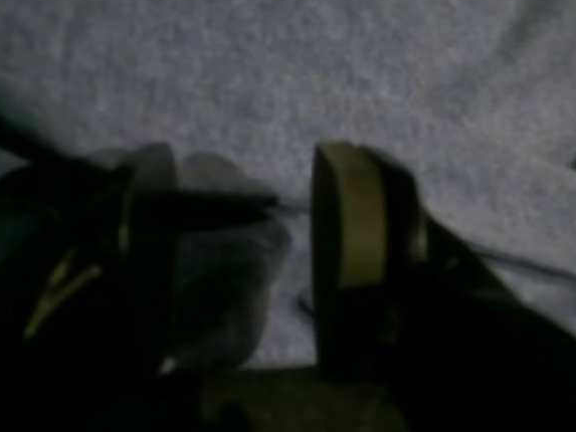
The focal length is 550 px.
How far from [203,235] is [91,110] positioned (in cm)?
3.8

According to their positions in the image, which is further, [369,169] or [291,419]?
[291,419]

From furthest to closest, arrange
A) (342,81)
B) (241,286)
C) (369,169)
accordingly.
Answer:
1. (342,81)
2. (241,286)
3. (369,169)

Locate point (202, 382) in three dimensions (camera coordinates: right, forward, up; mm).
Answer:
(-20, 126, -39)

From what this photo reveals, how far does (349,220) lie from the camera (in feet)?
0.28

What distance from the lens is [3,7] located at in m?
0.10

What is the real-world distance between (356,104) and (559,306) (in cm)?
10.3

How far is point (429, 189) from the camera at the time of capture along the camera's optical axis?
17.0cm

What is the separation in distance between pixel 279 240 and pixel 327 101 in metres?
0.04

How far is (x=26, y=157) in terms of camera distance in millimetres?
114

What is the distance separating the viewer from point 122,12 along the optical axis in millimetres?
124

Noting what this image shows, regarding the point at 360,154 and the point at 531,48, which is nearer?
the point at 360,154

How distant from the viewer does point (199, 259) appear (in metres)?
0.13

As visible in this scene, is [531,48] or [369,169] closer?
[369,169]

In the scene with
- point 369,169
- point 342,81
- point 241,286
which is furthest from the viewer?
point 342,81

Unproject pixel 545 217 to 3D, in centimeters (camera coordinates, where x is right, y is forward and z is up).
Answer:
(8.7, 18.9, -0.1)

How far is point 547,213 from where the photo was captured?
190 millimetres

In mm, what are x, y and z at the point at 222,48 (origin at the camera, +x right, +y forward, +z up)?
(-17, 143, 44)

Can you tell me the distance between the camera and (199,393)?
125 mm

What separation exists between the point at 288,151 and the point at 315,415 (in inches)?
2.76

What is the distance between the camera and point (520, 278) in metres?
0.18

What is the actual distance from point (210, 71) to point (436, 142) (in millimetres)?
76

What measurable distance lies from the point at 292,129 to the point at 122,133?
48 millimetres
